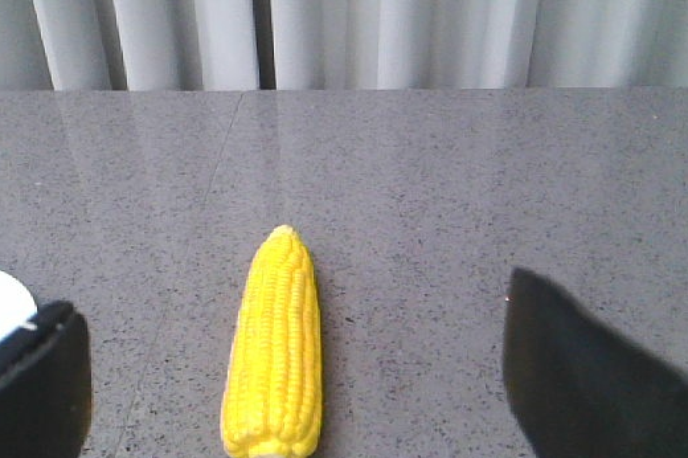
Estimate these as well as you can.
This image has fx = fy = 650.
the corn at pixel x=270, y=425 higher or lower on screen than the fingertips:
lower
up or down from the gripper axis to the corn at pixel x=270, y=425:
down
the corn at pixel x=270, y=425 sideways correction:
1.2 cm left
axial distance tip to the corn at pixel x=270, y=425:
15.0 cm
